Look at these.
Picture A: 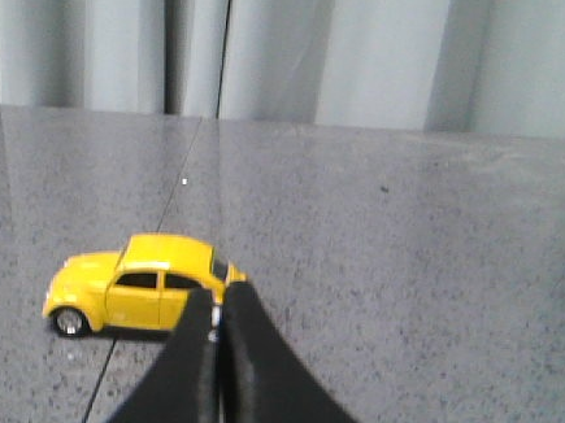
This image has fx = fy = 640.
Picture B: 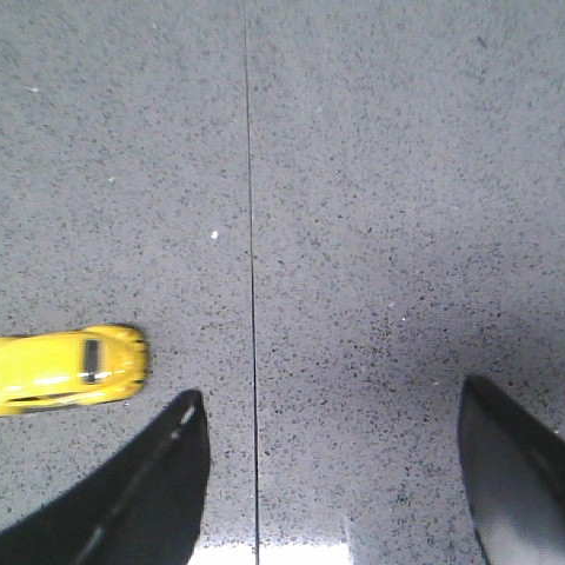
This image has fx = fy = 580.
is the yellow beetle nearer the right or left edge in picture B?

left

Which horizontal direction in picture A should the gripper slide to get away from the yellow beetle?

right

